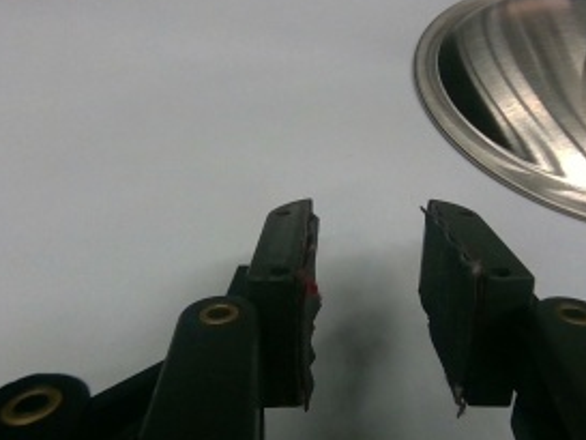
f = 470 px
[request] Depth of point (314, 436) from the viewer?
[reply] 106 millimetres.
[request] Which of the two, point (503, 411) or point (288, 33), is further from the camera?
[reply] Point (288, 33).
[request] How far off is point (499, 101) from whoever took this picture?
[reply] 167 millimetres.
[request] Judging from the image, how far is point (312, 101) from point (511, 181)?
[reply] 78 millimetres.
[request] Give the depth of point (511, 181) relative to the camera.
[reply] 144 millimetres.
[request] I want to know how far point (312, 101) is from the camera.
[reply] 178 millimetres.
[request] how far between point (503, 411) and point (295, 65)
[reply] 147 millimetres.
